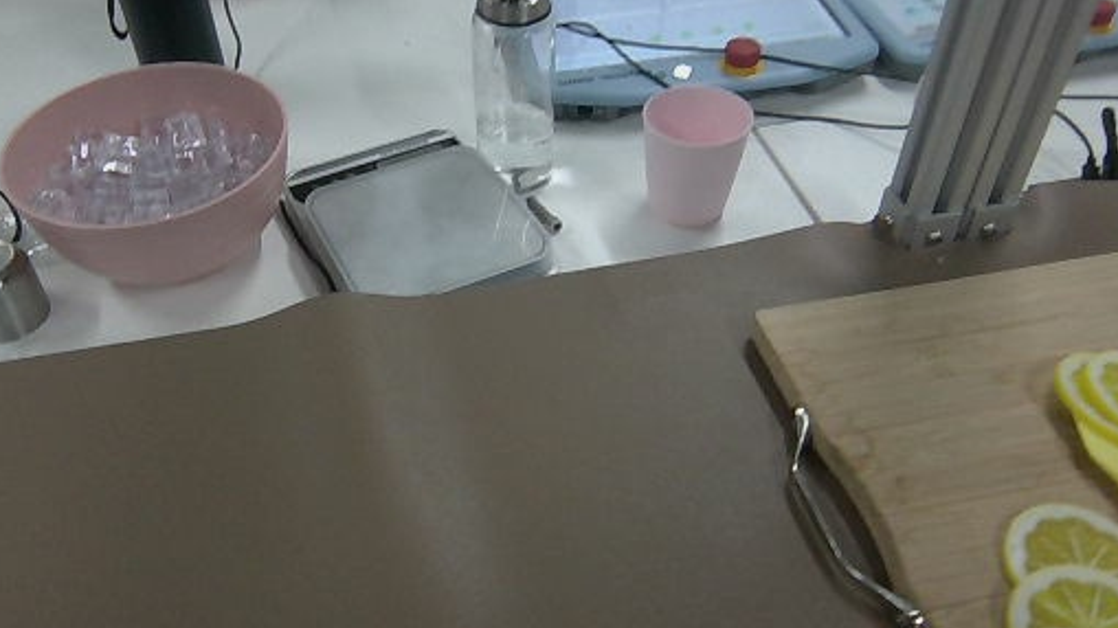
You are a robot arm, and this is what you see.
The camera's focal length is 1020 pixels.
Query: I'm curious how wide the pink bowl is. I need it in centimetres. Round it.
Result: Around 19 centimetres
